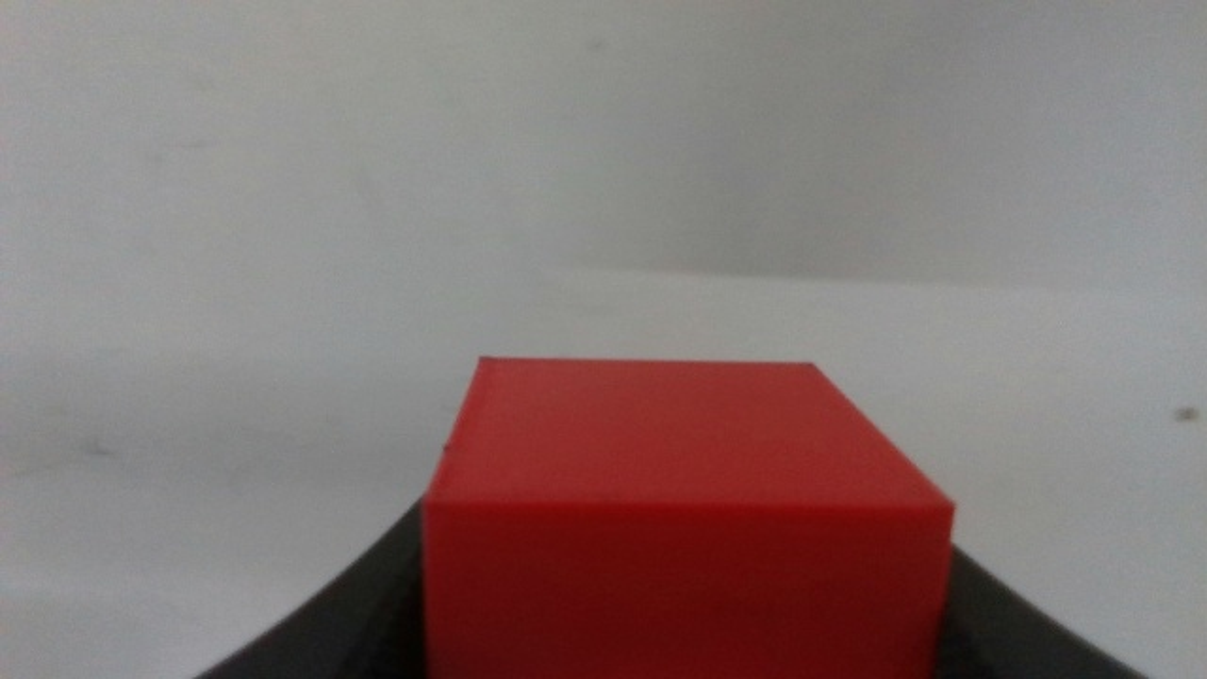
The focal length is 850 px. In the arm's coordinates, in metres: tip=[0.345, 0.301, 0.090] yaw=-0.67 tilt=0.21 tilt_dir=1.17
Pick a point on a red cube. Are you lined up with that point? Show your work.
Red cube: at (683, 519)
Where the gripper would land: (651, 564)
Error right in the image ≈ 0.004 m
Error up in the image ≈ 0.015 m
Image right, in the arm's axes = (cos(yaw), sin(yaw)) = (cos(-0.67), sin(-0.67)) = (0.784, -0.621)
Image up, in the arm's axes = (-sin(yaw), cos(yaw)) = (0.621, 0.784)
Move = error right × image right + error up × image up = 0.004 × (0.784, -0.621) + 0.015 × (0.621, 0.784) = (0.012, 0.009) m
New position = tip + move = (0.345, 0.301) + (0.012, 0.009) = (0.357, 0.310) m
Length of the move = √(0.012² + 0.009²) = 0.015 m
Lined up (within 0.02 m)? 0.015 < 0.02, so yes
